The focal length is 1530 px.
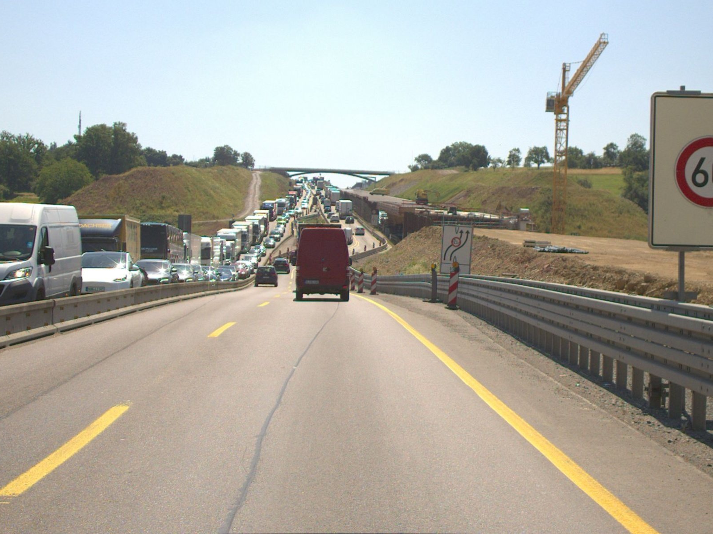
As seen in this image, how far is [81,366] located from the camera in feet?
64.4

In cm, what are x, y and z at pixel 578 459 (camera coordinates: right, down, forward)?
(167, 145, 1155)

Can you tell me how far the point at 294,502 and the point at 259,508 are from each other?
1.36ft

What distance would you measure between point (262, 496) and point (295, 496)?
209 millimetres

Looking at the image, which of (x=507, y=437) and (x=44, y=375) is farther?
(x=44, y=375)

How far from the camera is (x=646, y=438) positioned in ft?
42.8

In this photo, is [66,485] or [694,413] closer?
[66,485]

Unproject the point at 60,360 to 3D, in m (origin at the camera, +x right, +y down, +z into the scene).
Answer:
(-3.98, 1.24, 20.45)

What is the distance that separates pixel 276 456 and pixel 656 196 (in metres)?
6.13

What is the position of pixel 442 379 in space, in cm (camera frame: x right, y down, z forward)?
(104, 136, 1859)

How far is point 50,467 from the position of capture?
10.6 metres

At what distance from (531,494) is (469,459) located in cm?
155

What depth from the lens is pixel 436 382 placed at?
18.1m

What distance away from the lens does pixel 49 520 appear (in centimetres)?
865

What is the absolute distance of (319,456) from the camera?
11272 mm

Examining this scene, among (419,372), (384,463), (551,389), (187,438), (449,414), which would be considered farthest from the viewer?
(419,372)

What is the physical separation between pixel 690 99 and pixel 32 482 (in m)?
8.60

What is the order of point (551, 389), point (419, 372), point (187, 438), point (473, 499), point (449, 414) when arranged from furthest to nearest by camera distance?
1. point (419, 372)
2. point (551, 389)
3. point (449, 414)
4. point (187, 438)
5. point (473, 499)

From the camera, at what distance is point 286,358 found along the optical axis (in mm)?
21526

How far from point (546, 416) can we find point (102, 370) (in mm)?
6552

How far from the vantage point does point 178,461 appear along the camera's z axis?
11.1 m

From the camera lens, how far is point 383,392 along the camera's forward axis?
16675 millimetres

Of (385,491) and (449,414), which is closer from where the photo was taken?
(385,491)
